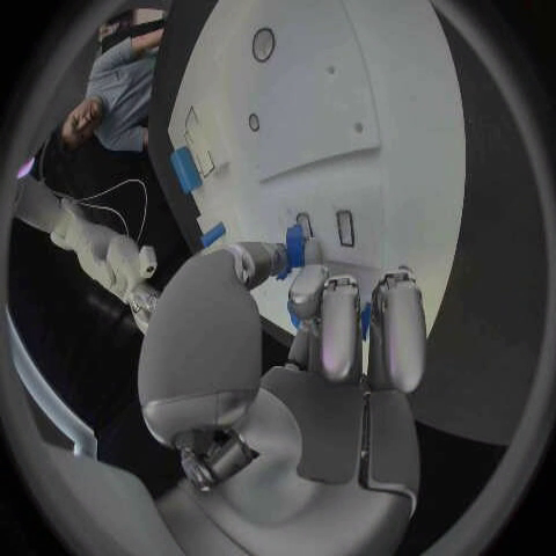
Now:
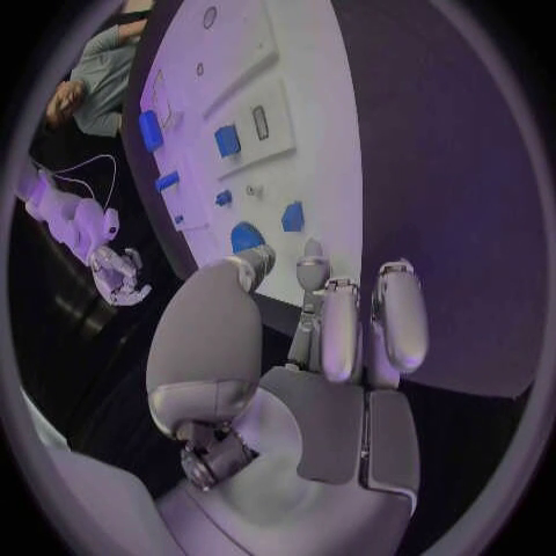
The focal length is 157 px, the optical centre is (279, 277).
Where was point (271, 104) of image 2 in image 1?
[364, 214]
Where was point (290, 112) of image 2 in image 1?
[384, 229]
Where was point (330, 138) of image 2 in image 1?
[421, 271]
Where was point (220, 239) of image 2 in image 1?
[273, 294]
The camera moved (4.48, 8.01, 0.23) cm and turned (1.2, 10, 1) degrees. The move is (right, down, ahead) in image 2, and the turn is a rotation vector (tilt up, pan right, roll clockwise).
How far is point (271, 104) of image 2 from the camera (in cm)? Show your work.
In image 1: (364, 214)
Lens distortion: too large to triangulate
Depth ≈ 9.8 cm
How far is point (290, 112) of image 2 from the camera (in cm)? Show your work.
In image 1: (384, 229)
Lens distortion: too large to triangulate
Depth ≈ 10.0 cm
